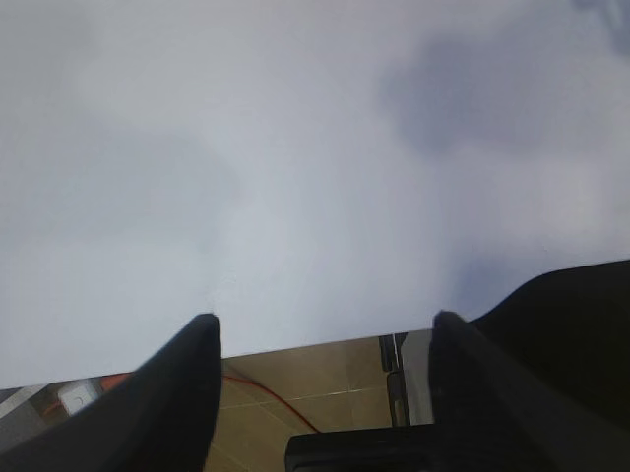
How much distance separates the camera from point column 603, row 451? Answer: Close to 6.4 cm.
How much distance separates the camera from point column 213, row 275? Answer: Close to 30.7 cm.
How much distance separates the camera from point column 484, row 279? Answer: Close to 29.4 cm.
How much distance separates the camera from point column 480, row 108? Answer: Close to 28.5 cm.
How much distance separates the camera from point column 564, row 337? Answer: Close to 28.7 cm.
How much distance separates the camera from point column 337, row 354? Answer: Close to 111.8 cm.
